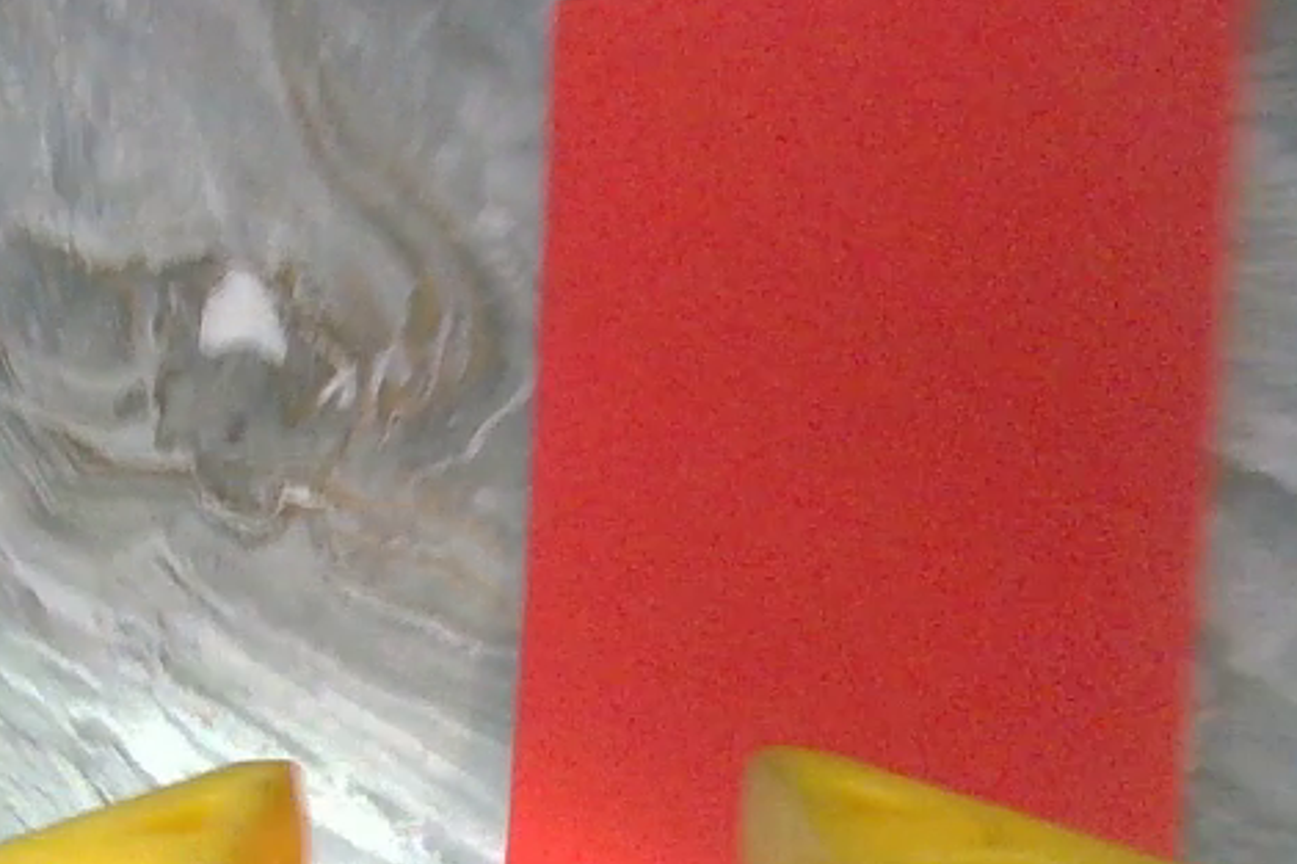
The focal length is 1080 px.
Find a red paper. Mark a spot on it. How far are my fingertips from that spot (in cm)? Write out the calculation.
Where the fingertips would meet: pixel (526, 806), depth ≈ 9.3 cm
Red paper: pixel (881, 280), depth ≈ 16.0 cm
Ahead = object depth − fingertip depth = 16.0 − 9.3 = 6.7 cm
Right of the fingertips ≈ 5.4 cm
Down from the fingertips ≈ -5.3 cm
Total distance = √(ahead² + right² + down²) = √(6.7² + 5.4² + (-5.3)²) = 10.1 cm
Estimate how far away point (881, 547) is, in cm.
16.1
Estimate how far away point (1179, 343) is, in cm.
14.4
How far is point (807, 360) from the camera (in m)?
0.17
